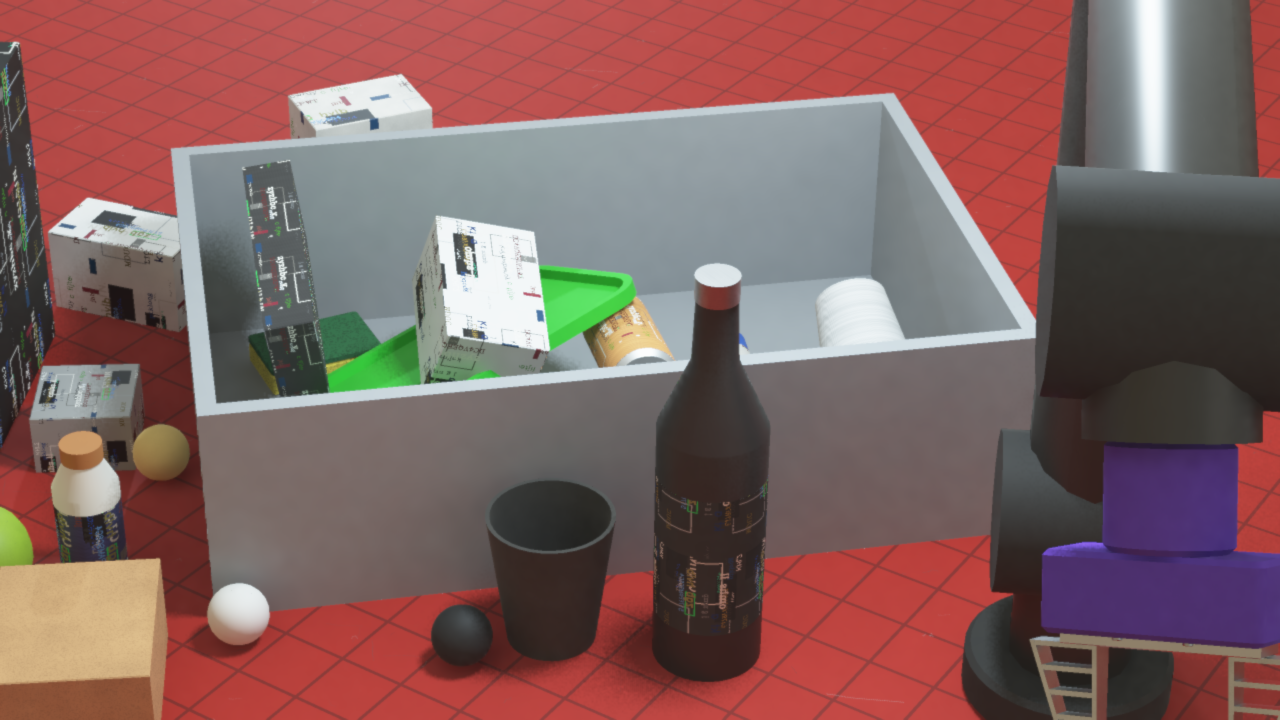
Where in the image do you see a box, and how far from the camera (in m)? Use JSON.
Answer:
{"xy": [285, 280], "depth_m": 1.964}

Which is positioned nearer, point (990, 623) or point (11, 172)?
point (990, 623)

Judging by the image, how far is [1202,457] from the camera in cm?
119.0

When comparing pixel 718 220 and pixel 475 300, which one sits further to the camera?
pixel 718 220

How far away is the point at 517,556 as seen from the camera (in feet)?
5.835

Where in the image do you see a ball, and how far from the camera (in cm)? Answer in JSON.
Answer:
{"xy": [161, 452], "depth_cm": 199.0}

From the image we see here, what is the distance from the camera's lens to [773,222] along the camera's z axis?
2.245 metres

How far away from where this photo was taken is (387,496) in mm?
1847

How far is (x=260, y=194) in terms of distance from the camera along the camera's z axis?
2.030 meters

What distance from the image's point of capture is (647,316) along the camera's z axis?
2009 mm

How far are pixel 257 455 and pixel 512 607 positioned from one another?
0.203 meters

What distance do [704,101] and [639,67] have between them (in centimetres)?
9.9

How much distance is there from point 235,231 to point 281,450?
0.388 meters

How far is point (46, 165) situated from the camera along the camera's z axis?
2453 millimetres

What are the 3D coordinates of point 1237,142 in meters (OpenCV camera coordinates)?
(0.281, -0.102, 1.243)

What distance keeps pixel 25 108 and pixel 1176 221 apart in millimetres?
1166

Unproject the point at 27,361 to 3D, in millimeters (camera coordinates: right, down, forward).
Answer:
(-490, 1, 2114)

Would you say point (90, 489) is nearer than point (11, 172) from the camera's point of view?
Yes

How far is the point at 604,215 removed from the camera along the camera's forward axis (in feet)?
7.249
